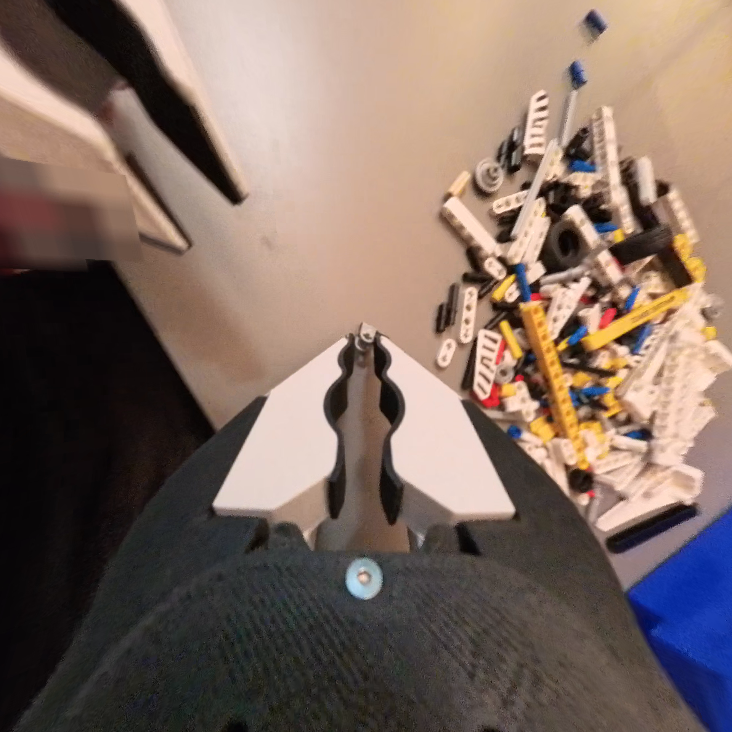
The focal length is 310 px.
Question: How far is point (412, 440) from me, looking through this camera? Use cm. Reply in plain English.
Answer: In camera coordinates, point (412, 440) has a depth of 8.0 centimetres.

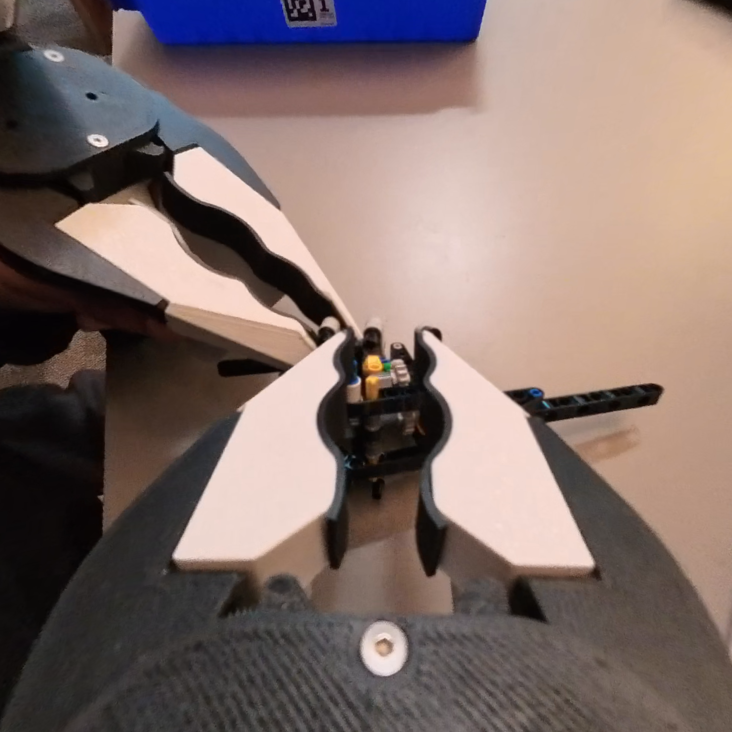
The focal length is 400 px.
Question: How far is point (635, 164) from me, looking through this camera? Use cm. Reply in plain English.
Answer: In camera coordinates, point (635, 164) has a depth of 26.5 centimetres.

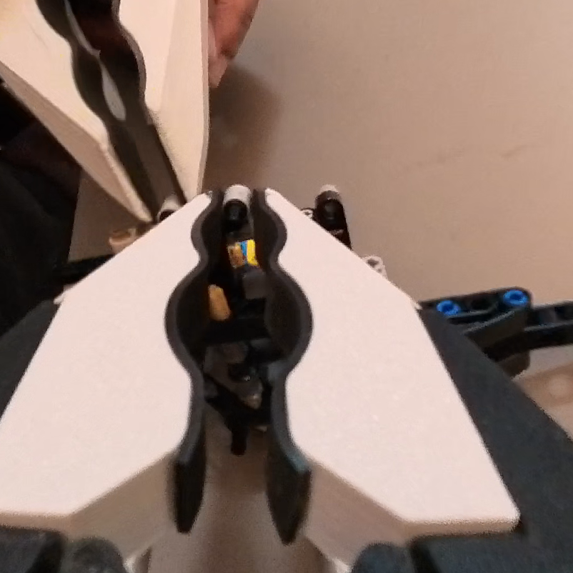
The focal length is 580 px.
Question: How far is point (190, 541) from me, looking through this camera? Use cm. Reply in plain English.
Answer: In camera coordinates, point (190, 541) has a depth of 20.7 centimetres.

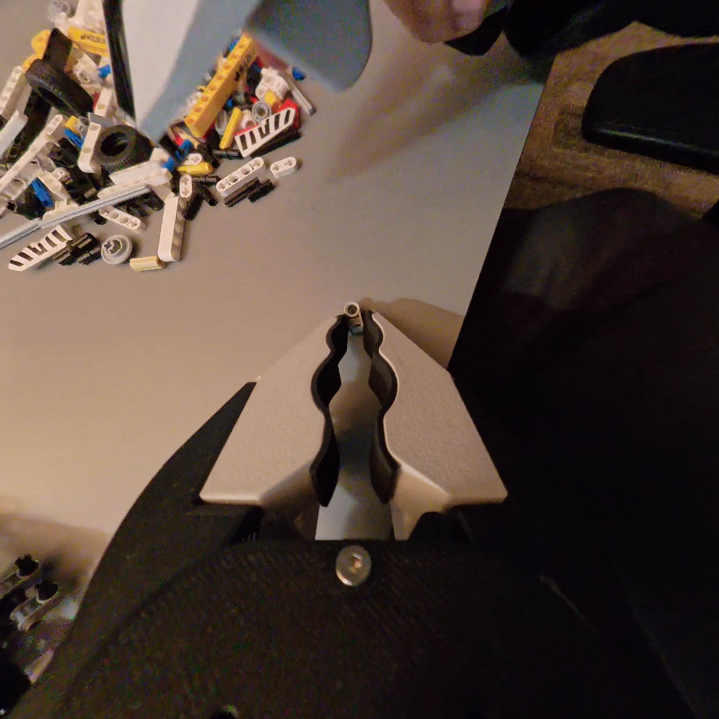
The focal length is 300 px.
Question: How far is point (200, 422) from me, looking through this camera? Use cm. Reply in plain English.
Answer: In camera coordinates, point (200, 422) has a depth of 15.1 centimetres.

